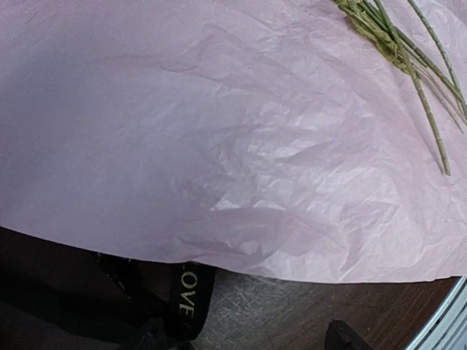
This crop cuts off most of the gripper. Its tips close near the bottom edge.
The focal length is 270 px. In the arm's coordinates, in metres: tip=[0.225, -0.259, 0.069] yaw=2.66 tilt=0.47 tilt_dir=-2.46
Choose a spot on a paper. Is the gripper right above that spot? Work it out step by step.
Paper: at (241, 136)
Spot straight below the gripper: (226, 287)
Offset right in the image ≈ 0.006 m
Offset up in the image ≈ 0.087 m
Image right, in the arm's axes = (cos(yaw), sin(yaw)) = (cos(2.66), sin(2.66)) = (-0.886, 0.463)
Image up, in the arm's axes = (-sin(yaw), cos(yaw)) = (-0.463, -0.886)
Move = offset right · image right + offset up · image up = 0.006 · (-0.886, 0.463) + 0.087 · (-0.463, -0.886) = (-0.046, -0.074) m
Target = tip + move = (0.225, -0.259) + (-0.046, -0.074) = (0.179, -0.333) m
Length of the move = √((-0.046)² + (-0.074)²) = 0.087 m
Lined up (within 0.02 m)? 0.087 ≥ 0.02, so no
